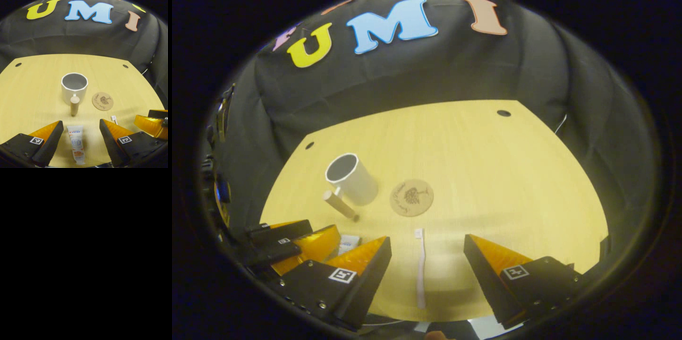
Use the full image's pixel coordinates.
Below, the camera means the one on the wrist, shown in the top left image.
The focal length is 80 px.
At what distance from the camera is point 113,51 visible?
0.62m

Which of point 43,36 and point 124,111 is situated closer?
point 124,111

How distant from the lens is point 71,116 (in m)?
0.25

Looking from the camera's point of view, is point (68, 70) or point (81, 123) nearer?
point (81, 123)

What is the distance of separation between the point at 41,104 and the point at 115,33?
30.01 inches

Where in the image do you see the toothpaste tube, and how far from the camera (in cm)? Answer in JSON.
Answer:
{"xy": [76, 143], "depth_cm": 16.8}

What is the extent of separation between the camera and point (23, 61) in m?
0.47

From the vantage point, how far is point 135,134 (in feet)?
0.20

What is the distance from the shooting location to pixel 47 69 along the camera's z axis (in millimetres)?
417

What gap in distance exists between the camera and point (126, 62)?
27.87 inches

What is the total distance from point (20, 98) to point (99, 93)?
367 millimetres

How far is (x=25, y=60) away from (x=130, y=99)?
2.635 feet

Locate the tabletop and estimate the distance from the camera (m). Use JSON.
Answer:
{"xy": [23, 94], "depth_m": 0.269}

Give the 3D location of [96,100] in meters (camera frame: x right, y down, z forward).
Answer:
(0.053, 0.077, 0.315)

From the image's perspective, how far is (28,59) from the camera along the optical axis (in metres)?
0.50

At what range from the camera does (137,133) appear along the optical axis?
0.194ft

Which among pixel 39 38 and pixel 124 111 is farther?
pixel 39 38

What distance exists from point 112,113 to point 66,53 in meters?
0.61

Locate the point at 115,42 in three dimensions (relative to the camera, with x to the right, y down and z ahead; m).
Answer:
(0.275, -0.417, 0.552)
